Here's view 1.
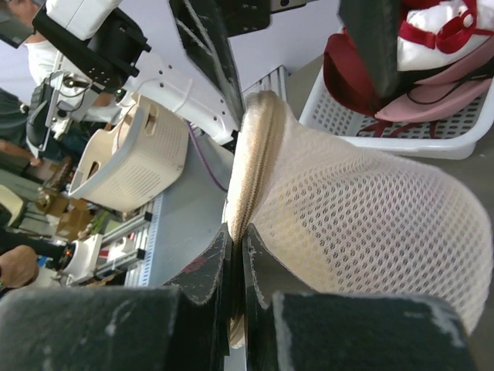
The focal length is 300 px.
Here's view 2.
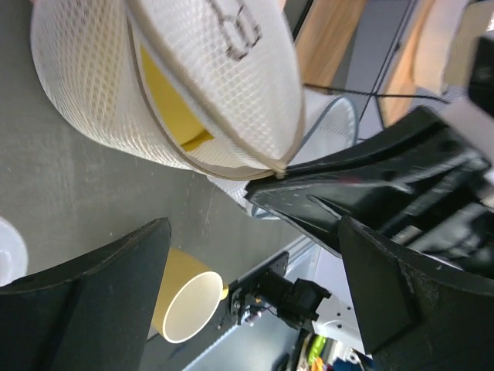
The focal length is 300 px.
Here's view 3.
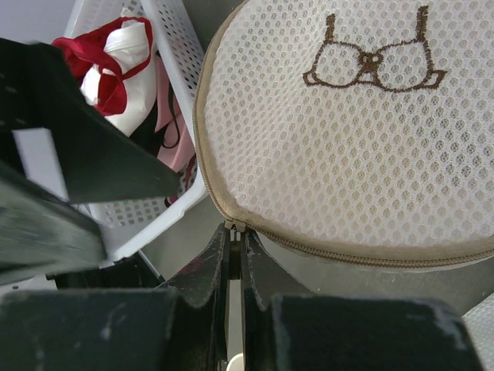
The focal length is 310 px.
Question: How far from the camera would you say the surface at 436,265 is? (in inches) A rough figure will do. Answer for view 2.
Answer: It's 3 in away.

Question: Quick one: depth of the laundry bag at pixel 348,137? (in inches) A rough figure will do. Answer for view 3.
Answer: Around 5 in.

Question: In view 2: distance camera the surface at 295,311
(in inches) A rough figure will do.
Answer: About 21 in from the camera.

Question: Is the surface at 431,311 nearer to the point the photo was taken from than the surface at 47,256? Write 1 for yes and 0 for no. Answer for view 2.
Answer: 1

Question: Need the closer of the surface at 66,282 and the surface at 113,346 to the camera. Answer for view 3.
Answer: It's the surface at 113,346.

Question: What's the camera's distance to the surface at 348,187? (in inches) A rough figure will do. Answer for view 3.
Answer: Maybe 4 in.

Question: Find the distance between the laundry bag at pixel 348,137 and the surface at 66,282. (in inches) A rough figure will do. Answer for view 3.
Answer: About 19 in apart.

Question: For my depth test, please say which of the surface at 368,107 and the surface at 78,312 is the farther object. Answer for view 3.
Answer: The farther one is the surface at 368,107.

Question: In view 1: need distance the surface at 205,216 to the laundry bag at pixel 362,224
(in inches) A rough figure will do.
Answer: They're about 24 in apart.

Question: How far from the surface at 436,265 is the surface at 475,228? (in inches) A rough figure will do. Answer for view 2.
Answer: Somewhere around 6 in.

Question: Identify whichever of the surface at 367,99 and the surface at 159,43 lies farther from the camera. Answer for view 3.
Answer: Looks like the surface at 159,43.

